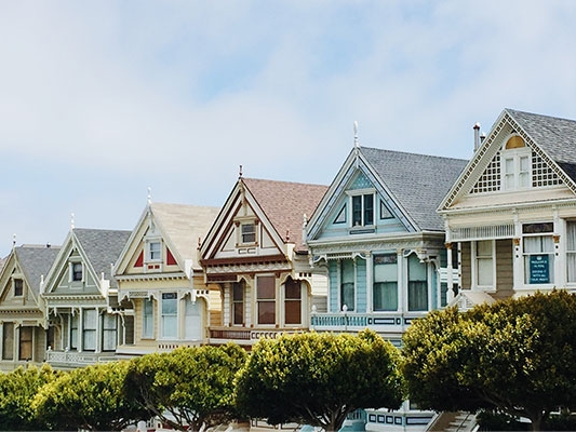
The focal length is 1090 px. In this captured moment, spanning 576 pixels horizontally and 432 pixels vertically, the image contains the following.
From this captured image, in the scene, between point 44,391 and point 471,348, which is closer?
point 471,348

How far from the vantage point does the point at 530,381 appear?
102 feet

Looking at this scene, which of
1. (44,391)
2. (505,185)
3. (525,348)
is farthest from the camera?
(44,391)

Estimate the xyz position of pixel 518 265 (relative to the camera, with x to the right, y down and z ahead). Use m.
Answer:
(7.69, 1.64, 36.56)

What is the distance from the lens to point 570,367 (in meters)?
30.7

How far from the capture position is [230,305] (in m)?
49.7

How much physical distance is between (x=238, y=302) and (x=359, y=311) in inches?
311

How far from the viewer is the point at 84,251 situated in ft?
189

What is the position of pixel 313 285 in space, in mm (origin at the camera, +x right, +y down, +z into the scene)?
(1101, 2960, 46499)

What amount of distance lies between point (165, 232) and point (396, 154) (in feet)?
42.8

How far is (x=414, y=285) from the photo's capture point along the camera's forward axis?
4140 cm

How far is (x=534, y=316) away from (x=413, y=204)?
10909 millimetres

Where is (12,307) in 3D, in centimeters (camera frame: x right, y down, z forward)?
(-1582, 524, 6285)

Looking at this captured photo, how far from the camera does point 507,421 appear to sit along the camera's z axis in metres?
37.2

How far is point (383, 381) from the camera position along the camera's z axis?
3687 centimetres

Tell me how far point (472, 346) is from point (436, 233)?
9.06 meters

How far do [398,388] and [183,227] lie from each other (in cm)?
1837

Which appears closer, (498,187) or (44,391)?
(498,187)

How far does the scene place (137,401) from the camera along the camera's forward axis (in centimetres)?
4410

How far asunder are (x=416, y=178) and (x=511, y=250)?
650cm

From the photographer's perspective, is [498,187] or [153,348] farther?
[153,348]

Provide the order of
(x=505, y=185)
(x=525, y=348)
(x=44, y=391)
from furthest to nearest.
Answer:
(x=44, y=391) > (x=505, y=185) > (x=525, y=348)

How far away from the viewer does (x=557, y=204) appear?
3509cm
